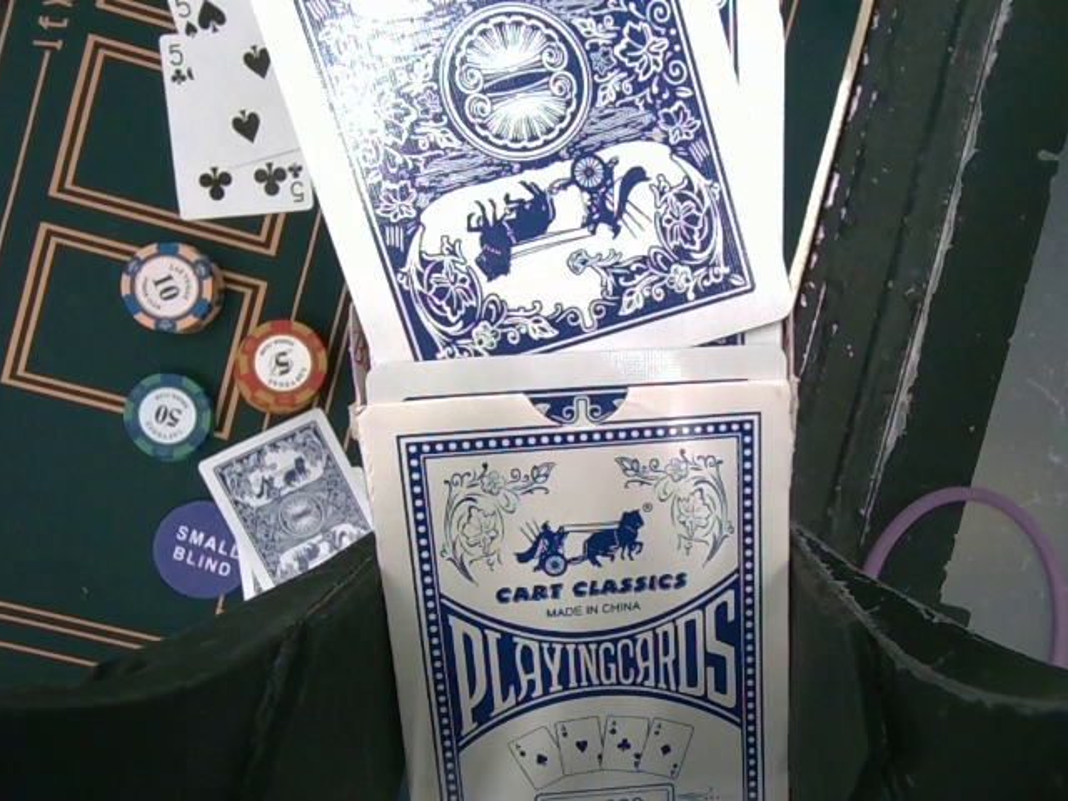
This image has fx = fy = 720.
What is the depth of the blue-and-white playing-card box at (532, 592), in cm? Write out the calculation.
Actual size ≈ 6.2 cm
Edges: (387, 595), (787, 589)
Size in pixels = √((787 − 387)² + (595 − 589)²) = 400 px
Depth = focal length × actual size ÷ size in pixels = 720 × 6.2 ÷ 400 = 11.2 cm
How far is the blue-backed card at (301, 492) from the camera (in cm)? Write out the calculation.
Actual size ≈ 6.2 cm
Edges: (230, 526), (349, 470)
Size in pixels = √((349 − 230)² + (526 − 470)²) = 132 px
Depth = focal length × actual size ÷ size in pixels = 720 × 6.2 ÷ 132 = 33.8 cm
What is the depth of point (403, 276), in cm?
10.4
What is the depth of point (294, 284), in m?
0.344
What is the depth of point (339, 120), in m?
0.101
